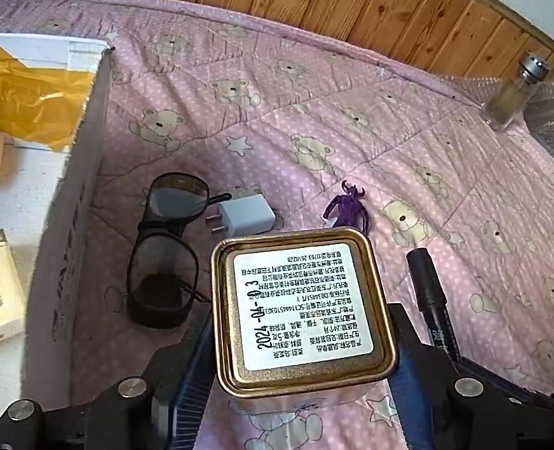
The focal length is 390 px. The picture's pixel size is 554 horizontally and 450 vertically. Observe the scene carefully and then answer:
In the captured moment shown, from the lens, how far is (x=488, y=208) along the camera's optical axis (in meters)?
0.51

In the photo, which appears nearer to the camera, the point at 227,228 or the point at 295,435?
the point at 295,435

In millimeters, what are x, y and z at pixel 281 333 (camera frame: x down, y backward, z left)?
(27, -96, -1)

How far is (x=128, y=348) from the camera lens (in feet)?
0.81

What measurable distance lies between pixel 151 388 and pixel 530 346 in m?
0.45

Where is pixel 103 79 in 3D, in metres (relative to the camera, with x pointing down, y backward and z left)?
(-0.101, -0.243, 0.124)

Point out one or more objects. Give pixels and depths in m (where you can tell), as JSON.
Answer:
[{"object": "cardboard box", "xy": [70, 225]}, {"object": "bed", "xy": [459, 187], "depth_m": 0.512}, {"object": "gold tin", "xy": [300, 307], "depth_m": 0.099}]

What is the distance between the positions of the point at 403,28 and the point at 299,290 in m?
0.68

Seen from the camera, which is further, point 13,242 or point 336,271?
point 13,242

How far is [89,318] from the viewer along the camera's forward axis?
0.25 meters

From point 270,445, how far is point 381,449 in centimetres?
8.8

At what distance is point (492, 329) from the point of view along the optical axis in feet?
1.18

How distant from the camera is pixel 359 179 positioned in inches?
17.29

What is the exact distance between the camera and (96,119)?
23.8cm

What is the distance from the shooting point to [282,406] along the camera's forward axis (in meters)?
0.11

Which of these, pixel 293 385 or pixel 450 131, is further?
pixel 450 131

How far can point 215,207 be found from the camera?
347 mm

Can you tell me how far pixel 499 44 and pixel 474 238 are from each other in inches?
19.02
